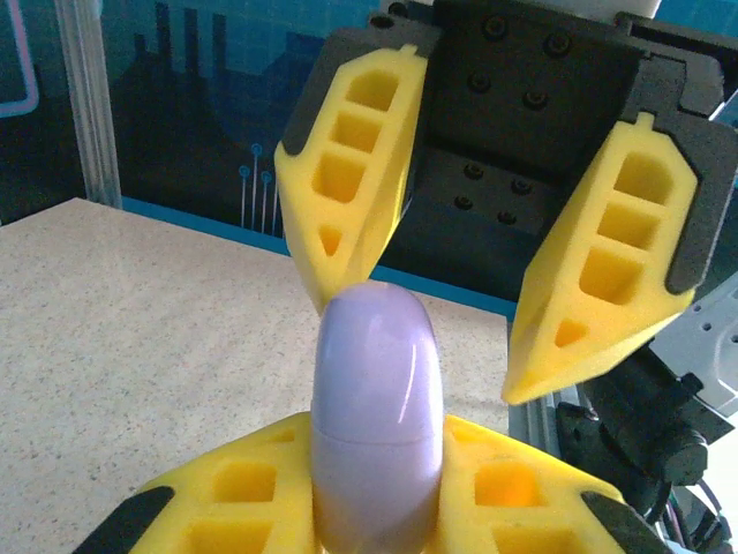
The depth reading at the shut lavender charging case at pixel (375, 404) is 0.061 m.
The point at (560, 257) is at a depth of 0.094 m.
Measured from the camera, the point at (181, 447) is 0.374 m away.
